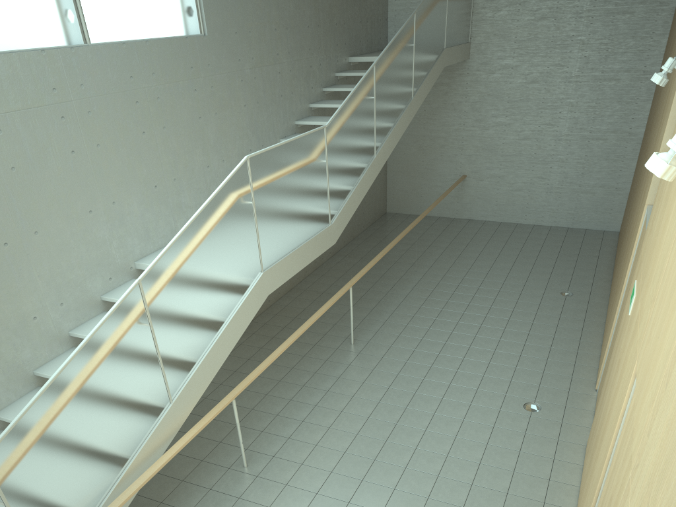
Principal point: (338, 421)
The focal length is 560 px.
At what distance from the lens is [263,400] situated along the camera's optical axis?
256 inches

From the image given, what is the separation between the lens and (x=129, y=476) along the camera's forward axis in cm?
418

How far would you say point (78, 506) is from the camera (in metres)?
3.81

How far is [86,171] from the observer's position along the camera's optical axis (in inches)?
201

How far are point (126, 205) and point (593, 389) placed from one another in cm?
539

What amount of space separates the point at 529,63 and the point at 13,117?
349 inches

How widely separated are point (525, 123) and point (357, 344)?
20.1 feet

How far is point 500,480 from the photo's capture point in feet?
17.2

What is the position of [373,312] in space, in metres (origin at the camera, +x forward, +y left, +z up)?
(8.27, -0.53, 1.60)

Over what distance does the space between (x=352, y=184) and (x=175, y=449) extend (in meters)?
4.11

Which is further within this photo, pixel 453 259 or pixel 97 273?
pixel 453 259

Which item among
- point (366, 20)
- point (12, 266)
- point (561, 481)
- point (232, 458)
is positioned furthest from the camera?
point (366, 20)

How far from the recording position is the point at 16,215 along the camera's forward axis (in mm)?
4584

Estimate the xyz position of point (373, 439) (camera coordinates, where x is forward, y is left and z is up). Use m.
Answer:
(5.83, -0.37, -0.19)

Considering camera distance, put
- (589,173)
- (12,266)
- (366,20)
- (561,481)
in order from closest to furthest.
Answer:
(12,266), (561,481), (366,20), (589,173)

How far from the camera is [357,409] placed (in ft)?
20.6

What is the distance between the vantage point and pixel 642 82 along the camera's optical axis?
30.5 feet

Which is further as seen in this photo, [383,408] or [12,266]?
[383,408]

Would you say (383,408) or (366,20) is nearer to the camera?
(383,408)

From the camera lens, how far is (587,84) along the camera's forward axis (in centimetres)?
961

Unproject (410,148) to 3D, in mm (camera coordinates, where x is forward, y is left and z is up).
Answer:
(11377, -1466, 5528)

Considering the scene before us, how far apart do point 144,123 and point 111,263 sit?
143 cm

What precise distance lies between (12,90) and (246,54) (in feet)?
11.2
